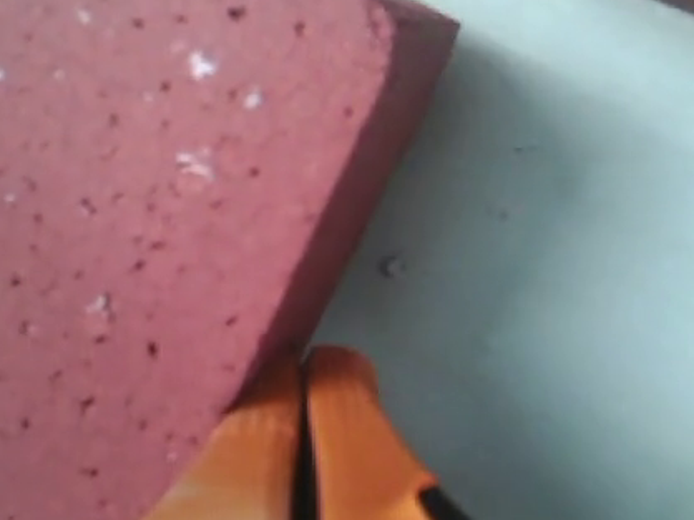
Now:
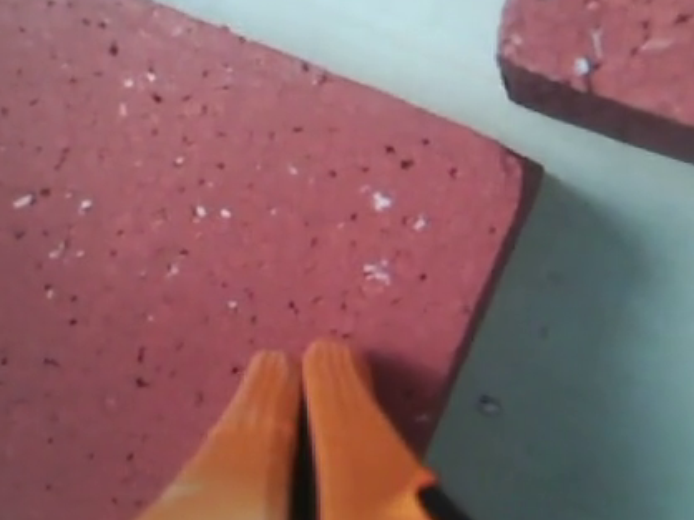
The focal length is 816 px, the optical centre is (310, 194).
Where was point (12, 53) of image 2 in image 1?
out of view
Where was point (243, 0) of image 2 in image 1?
out of view
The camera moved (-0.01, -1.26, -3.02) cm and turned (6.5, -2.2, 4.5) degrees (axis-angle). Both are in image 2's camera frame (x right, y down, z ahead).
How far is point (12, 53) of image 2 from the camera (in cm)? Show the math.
In image 1: out of view, so can't triangulate
Depth ≈ 15.2 cm
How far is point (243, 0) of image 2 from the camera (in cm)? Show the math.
In image 1: out of view, so can't triangulate
Depth ≈ 19.2 cm
